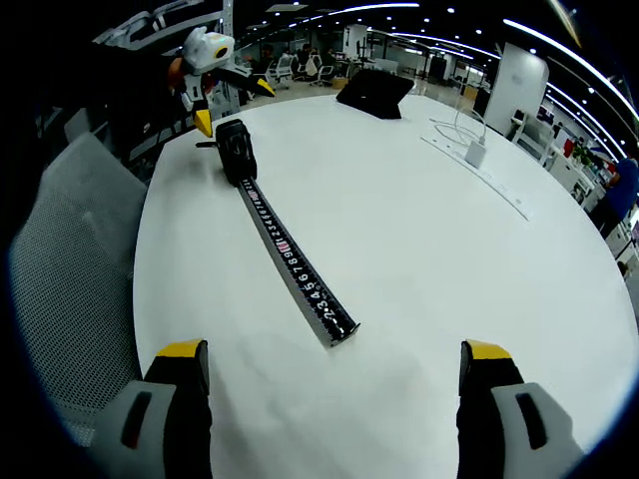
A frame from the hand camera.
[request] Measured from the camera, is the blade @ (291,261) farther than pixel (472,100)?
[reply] no
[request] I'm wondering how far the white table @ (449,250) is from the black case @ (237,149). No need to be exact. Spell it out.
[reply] twenty-nine centimetres
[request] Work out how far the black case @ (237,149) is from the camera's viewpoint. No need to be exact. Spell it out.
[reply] twenty-four centimetres
